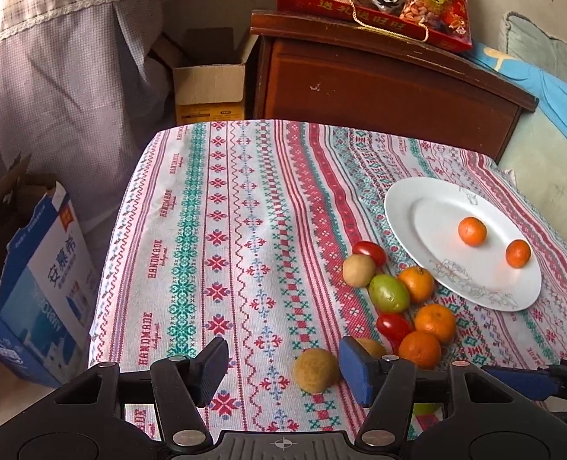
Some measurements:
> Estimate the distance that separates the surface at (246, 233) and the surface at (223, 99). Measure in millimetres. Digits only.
351
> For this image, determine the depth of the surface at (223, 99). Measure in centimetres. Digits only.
52.9
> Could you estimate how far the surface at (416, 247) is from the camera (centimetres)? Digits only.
27.9
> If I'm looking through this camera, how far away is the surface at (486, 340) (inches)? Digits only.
8.7
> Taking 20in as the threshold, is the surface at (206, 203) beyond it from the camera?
No.
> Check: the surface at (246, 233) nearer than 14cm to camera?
No.
